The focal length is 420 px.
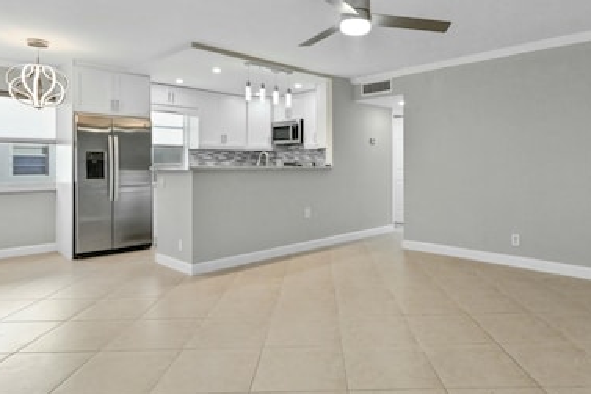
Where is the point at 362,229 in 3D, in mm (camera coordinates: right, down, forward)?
(1089, 508, 6547)

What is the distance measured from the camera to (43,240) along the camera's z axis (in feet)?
19.8

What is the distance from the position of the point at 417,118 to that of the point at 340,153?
127 cm

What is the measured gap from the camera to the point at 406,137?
5.56 metres

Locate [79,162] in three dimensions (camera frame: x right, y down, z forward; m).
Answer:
(-2.69, -0.45, 5.59)

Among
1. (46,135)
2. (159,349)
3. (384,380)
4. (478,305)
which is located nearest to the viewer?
(384,380)

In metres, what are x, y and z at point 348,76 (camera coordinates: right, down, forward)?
(0.81, -1.77, 6.04)

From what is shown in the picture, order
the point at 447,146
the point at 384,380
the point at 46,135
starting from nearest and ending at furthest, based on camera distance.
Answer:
1. the point at 384,380
2. the point at 447,146
3. the point at 46,135

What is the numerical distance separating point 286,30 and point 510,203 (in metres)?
3.07

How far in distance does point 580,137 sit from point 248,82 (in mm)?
3926

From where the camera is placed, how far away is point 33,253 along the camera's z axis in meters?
5.95

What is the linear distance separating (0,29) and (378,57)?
3.87 meters

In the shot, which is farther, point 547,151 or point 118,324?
point 547,151

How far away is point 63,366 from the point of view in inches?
103

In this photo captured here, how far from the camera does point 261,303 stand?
3.61 m

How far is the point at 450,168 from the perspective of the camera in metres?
5.11

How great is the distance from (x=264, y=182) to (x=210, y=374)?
120 inches

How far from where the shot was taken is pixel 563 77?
4.06 m

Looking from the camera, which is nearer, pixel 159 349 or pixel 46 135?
pixel 159 349

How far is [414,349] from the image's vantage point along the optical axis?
2635 mm

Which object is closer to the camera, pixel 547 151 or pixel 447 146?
pixel 547 151

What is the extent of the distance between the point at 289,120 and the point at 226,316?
13.2 feet

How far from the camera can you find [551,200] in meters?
4.22
